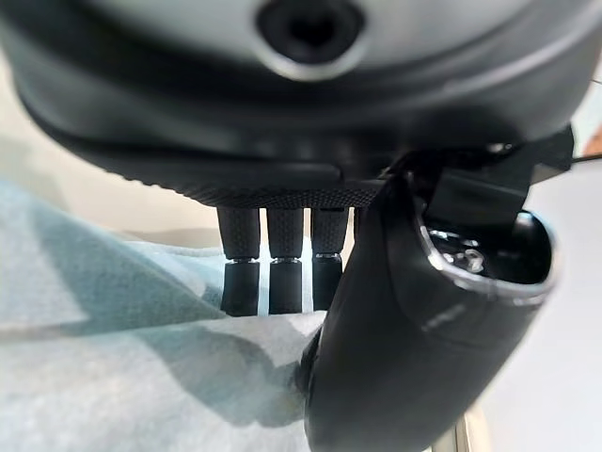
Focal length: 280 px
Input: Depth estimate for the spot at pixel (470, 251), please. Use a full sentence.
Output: Along the camera's viewing axis, the spot at pixel (470, 251) is 0.063 metres out.
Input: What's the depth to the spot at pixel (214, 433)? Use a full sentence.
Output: Relative to the camera, the spot at pixel (214, 433) sits at a depth of 0.096 metres.
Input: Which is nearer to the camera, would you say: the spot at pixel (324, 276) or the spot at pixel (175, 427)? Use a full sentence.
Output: Between the spot at pixel (324, 276) and the spot at pixel (175, 427), the one closer to the camera is the spot at pixel (175, 427).
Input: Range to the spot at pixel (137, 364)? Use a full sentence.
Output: Seen from the camera, the spot at pixel (137, 364) lies at a depth of 0.089 metres.
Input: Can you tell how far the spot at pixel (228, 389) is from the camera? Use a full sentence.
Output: In this image, the depth of the spot at pixel (228, 389) is roughly 0.100 metres.
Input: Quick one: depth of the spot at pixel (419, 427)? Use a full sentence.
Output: In camera coordinates, the spot at pixel (419, 427) has a depth of 0.073 metres.
